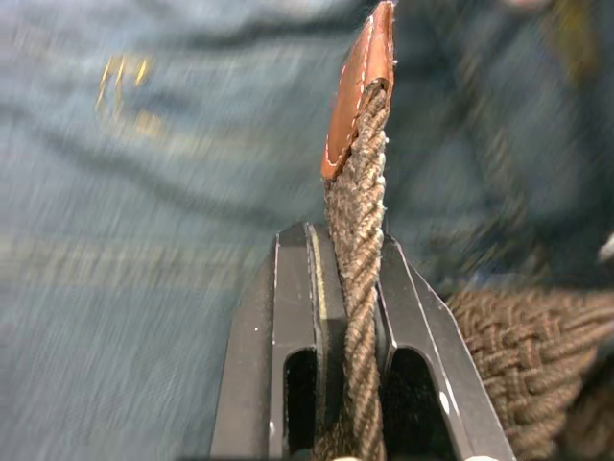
further back: point (254, 96) or point (240, 246) = point (254, 96)
larger camera distance point (322, 264) or point (499, 154) = point (499, 154)
point (54, 360) / point (322, 264) distance = 0.08 meters
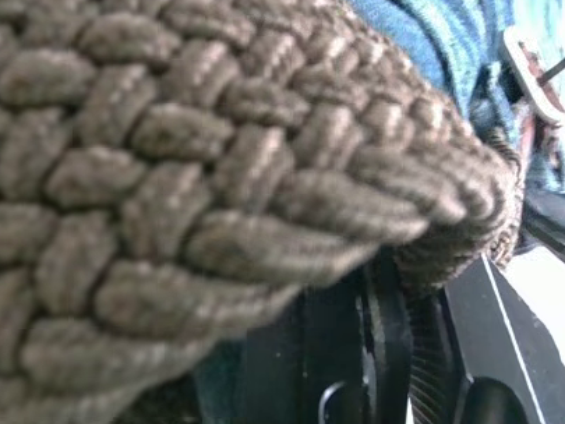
point (338, 308) / point (264, 347) distance = 0.01 meters
